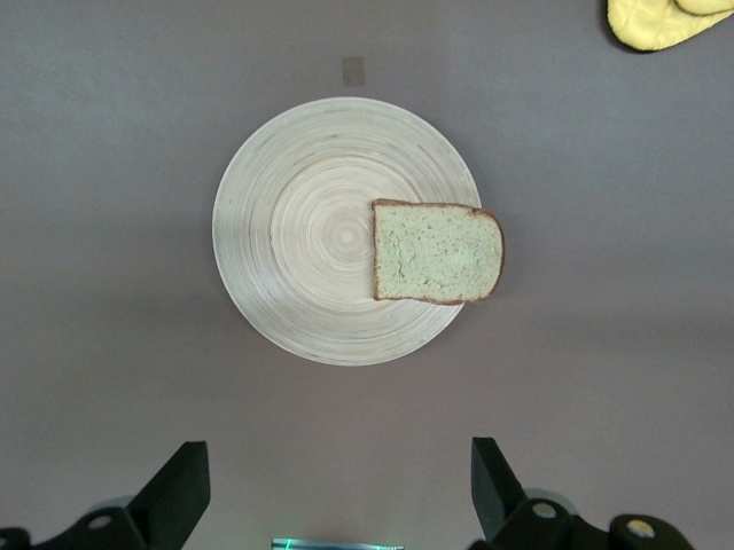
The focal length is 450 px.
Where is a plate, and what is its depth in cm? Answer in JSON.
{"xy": [291, 224], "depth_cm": 51.9}
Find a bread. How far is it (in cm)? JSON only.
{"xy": [439, 251], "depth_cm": 48.1}
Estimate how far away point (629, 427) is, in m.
0.585
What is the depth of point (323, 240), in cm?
52.5
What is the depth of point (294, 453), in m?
0.607
